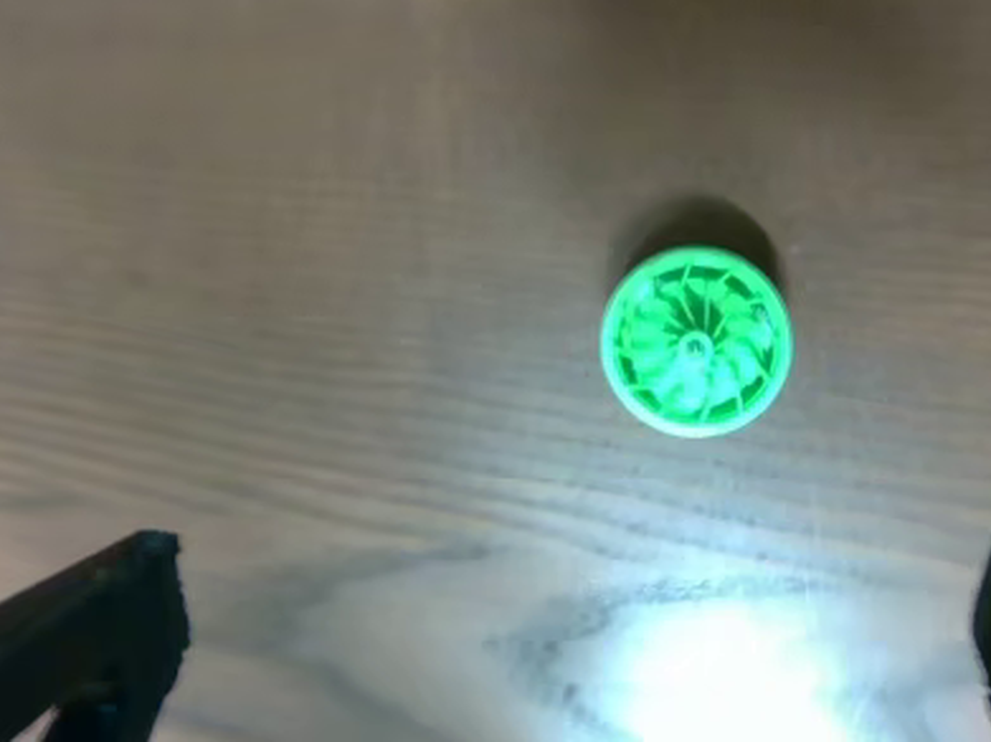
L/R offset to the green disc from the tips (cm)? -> right 3.5
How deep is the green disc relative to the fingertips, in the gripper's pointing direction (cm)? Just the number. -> 12.6
